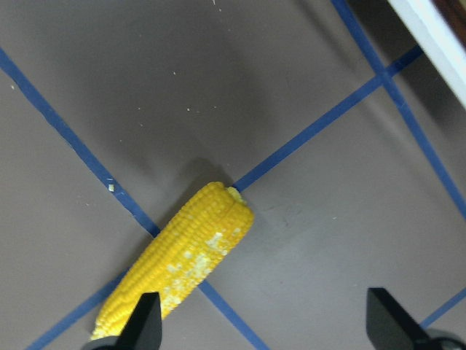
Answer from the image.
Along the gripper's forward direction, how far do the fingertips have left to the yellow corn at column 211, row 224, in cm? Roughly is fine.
9 centimeters
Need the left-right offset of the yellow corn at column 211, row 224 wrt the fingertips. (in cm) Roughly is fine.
3 centimeters to the left
